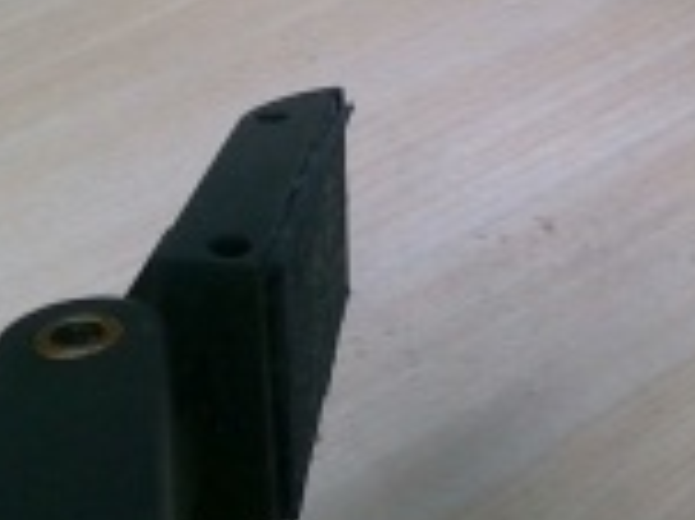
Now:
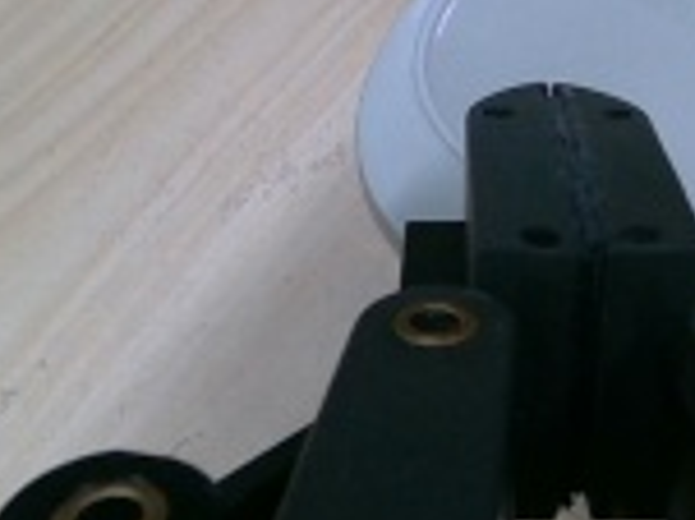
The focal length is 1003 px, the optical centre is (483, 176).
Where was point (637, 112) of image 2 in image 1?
moved
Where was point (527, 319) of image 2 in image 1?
on the gripper
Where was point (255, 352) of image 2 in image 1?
out of view
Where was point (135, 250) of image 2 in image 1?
out of view
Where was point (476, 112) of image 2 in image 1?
moved
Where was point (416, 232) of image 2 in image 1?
on the gripper
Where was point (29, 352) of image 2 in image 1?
out of view
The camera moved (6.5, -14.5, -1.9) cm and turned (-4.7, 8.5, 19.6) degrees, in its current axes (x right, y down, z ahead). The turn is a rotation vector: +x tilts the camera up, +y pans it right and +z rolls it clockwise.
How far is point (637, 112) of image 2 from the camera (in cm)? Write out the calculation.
In image 1: it moved, so can't triangulate
Depth by eye ≈ 10.8 cm
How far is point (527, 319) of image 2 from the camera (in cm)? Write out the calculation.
In image 1: it moves with the camera, so can't triangulate
Depth by eye ≈ 8.4 cm
